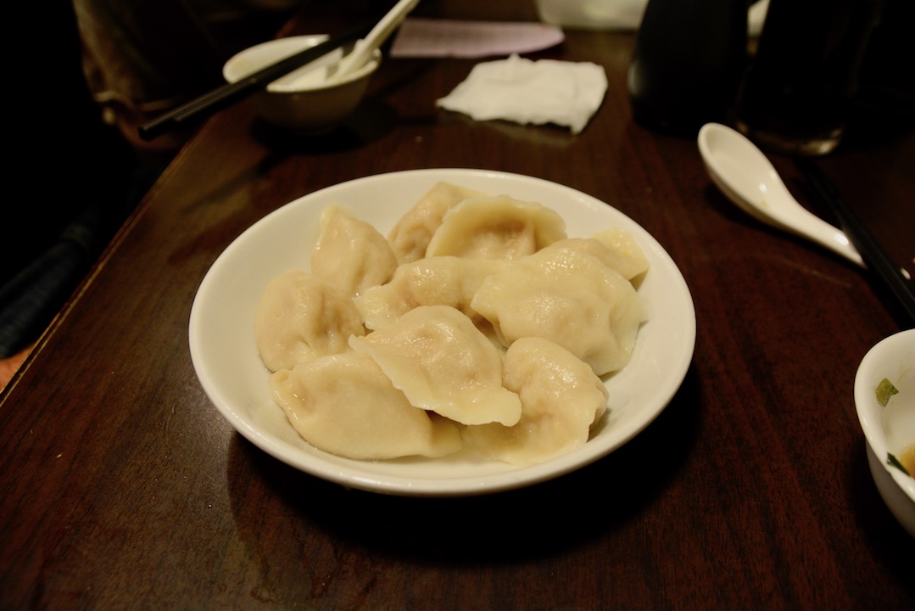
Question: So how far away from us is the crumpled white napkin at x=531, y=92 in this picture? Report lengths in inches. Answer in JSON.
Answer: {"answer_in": 19.2}

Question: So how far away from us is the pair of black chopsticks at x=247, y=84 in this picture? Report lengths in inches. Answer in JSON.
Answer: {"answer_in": 15.8}

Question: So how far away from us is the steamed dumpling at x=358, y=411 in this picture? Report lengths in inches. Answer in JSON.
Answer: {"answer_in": 9.6}

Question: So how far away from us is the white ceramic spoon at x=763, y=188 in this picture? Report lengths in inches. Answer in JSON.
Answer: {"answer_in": 15.3}

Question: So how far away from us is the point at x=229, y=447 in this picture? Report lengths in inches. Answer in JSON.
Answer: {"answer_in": 10.3}

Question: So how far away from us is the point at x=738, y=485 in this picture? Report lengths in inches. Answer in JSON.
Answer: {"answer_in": 9.8}

